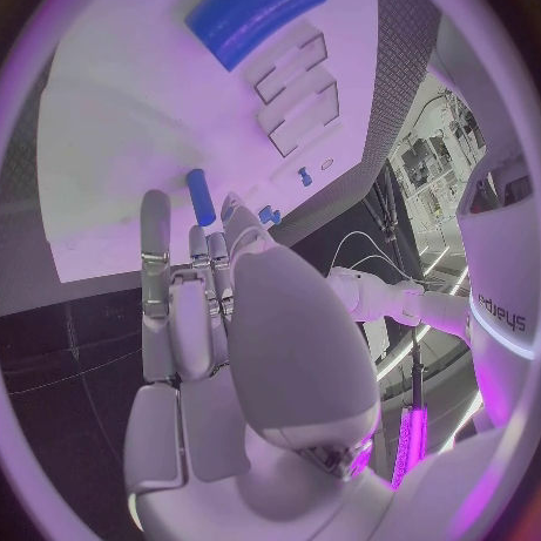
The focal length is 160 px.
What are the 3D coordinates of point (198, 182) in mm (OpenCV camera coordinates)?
(-59, -59, 115)

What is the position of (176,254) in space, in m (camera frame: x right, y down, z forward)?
(-0.163, -0.023, 0.244)

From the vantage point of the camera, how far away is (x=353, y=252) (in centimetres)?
73.3

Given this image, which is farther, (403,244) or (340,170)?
(403,244)

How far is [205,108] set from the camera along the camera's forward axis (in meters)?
0.082

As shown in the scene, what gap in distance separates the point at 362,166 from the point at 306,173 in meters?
0.207

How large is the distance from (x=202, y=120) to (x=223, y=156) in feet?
0.139

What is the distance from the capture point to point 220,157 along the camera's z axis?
129 mm

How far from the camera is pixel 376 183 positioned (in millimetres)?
660

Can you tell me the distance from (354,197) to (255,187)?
49.1 centimetres

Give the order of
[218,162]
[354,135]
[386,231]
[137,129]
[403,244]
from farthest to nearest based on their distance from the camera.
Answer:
[403,244]
[386,231]
[354,135]
[218,162]
[137,129]

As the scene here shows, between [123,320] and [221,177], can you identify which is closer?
[221,177]

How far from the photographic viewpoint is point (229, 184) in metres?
0.171

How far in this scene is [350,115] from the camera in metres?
0.145

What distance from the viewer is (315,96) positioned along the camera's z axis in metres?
0.094

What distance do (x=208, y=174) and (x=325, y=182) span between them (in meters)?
0.246

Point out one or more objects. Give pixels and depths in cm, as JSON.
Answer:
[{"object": "small blue peg", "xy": [201, 197], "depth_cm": 11.3}]

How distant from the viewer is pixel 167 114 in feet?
0.228
